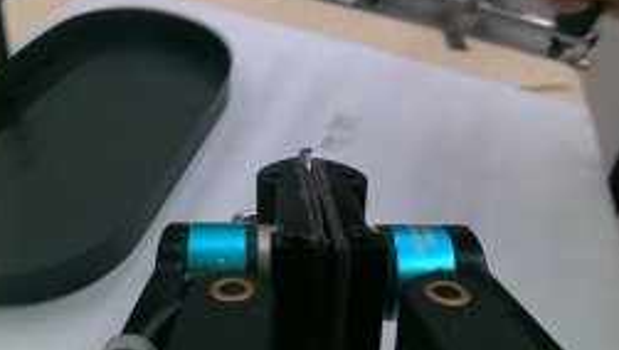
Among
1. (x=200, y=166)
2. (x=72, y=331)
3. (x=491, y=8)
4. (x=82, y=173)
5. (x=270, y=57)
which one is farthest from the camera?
(x=491, y=8)

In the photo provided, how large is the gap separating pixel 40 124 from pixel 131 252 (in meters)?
0.137

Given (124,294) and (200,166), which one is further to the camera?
(200,166)

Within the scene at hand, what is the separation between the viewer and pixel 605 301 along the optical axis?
0.356 meters

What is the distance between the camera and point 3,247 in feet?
0.959

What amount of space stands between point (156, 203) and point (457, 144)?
25.1 centimetres

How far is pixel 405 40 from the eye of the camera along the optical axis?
1.954 feet

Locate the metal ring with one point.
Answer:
(302, 156)

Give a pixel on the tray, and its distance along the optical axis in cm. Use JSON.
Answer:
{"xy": [65, 149], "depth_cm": 36.0}

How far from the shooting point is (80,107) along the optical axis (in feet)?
1.291

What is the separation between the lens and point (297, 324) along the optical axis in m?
0.080

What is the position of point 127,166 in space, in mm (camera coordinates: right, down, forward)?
(-127, -6, 360)

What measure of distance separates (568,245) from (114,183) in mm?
313

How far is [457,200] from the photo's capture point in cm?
39.7

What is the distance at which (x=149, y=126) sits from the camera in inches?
15.49

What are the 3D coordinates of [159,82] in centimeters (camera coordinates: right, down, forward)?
(-12.6, -7.7, 43.6)

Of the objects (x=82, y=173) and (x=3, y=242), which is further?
(x=82, y=173)

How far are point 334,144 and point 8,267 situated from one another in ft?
0.798

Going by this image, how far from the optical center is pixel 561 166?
45.4cm
